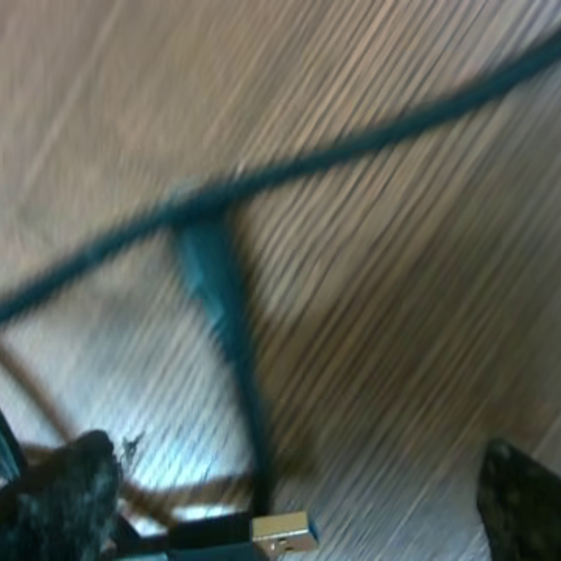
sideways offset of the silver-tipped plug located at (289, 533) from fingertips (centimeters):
left: 0.2
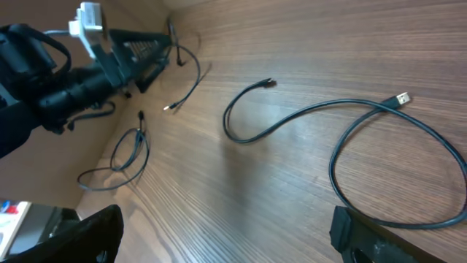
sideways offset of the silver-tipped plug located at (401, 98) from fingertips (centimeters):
right: 21.9
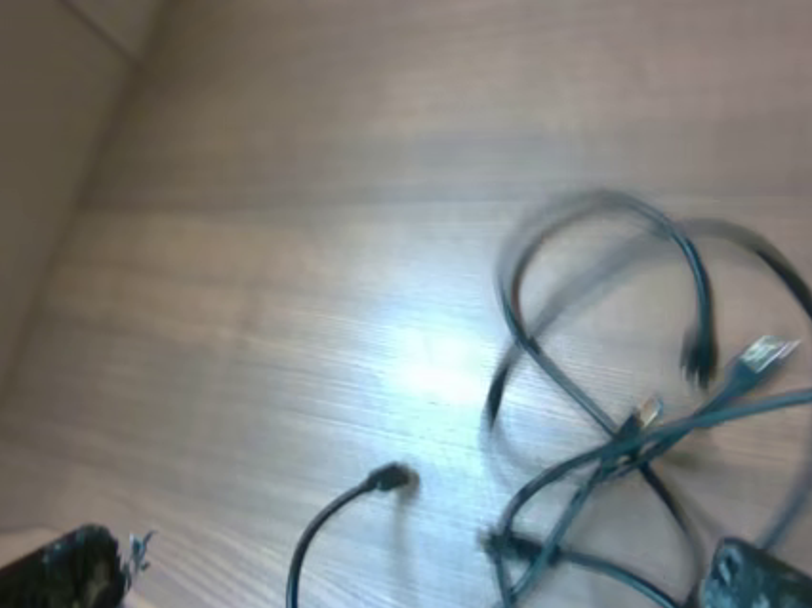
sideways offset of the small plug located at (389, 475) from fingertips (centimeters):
left: 1.8
